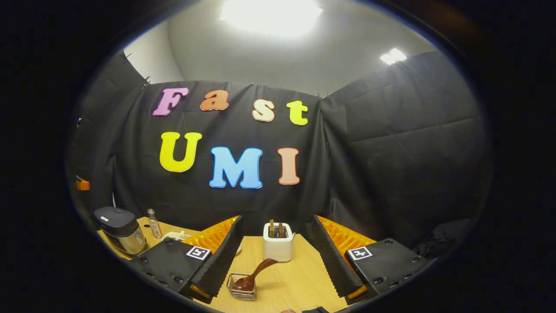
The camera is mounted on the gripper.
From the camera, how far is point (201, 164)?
~87.6 cm
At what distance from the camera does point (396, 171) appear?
~56.7 cm
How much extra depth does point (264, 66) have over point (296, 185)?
~68.1 cm
